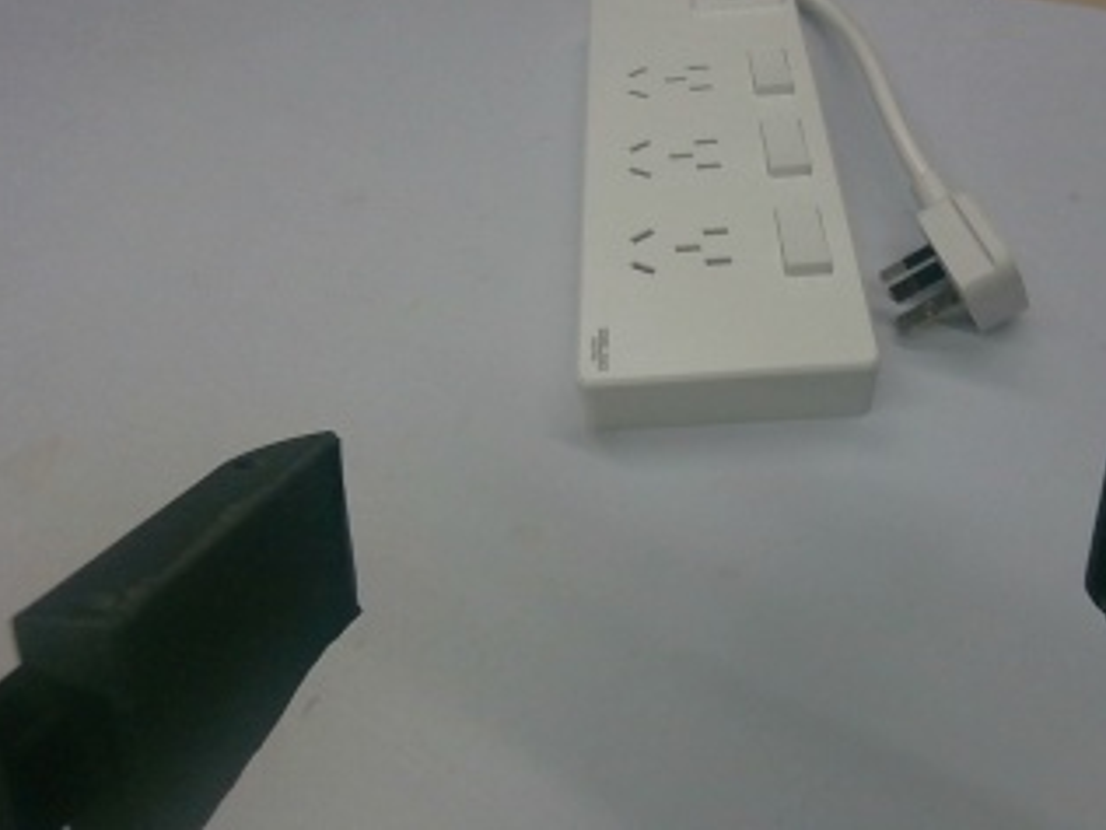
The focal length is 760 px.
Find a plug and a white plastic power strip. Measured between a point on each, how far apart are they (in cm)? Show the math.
Plug: at (953, 278), depth ≈ 22.0 cm
White plastic power strip: at (726, 330), depth ≈ 22.1 cm
Difference in the image plane ≈ 6.7 cm
Depth difference = 22.1 - 22.0 = 0.1 cm
Total distance = √(difference in the image plane² + depth difference²) = √(6.7² + 0.1²) = 6.7 cm
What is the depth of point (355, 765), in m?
0.187
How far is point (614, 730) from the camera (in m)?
0.187
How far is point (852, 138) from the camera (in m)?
0.296
